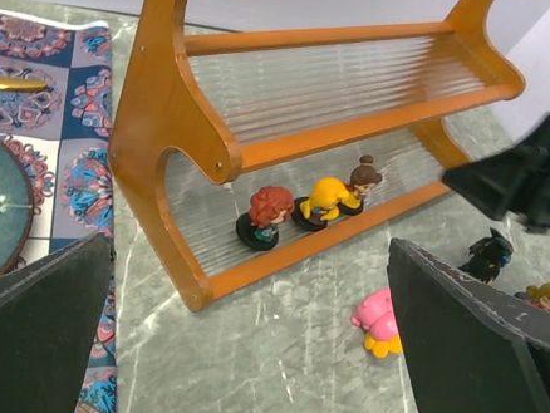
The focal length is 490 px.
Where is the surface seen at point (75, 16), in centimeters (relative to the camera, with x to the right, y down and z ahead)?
(-25.7, -24.4, 61.8)

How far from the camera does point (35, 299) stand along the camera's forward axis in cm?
10.1

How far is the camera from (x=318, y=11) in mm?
771

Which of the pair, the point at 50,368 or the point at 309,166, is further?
the point at 309,166

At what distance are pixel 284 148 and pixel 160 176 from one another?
12.1cm

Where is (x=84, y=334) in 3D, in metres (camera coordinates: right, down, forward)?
(-0.050, 0.034, 0.129)

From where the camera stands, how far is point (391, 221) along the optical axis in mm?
631

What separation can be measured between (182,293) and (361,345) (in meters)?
0.189

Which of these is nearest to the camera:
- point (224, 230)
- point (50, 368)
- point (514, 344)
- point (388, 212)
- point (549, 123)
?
point (514, 344)

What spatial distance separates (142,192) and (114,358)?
150mm

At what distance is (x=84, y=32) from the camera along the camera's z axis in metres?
0.603

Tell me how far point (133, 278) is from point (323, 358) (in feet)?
0.635

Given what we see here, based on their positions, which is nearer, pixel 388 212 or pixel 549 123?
pixel 549 123

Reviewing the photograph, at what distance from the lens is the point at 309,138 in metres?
0.402

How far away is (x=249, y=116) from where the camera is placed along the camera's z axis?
39.5 centimetres

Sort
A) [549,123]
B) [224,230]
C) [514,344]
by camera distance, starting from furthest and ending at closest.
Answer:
1. [224,230]
2. [549,123]
3. [514,344]

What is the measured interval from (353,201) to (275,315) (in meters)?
0.171

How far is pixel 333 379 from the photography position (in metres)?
0.465

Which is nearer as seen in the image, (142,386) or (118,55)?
(142,386)

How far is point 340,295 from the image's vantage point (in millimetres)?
527

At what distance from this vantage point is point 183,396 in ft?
1.319

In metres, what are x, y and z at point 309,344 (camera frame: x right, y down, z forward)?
(0.033, 0.133, 0.478)

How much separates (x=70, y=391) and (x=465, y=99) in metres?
0.543
